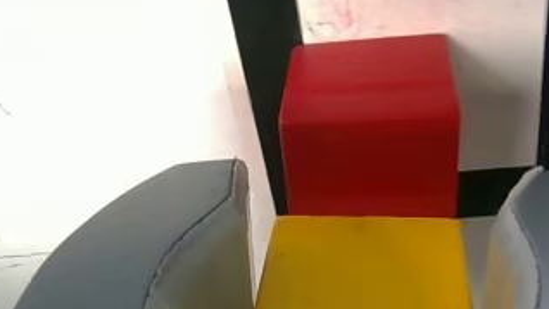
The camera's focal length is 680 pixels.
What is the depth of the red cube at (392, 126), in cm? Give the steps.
Actual size ≈ 4.0 cm
Opposite edges: (280, 126), (461, 126)
Size in the image = 461 − 280 = 181 px
Depth = focal length × actual size ÷ size in the image = 680 × 4.0 ÷ 181 = 15.0 cm
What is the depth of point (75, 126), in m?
0.210
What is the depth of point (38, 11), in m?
0.186
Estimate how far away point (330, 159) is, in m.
0.156
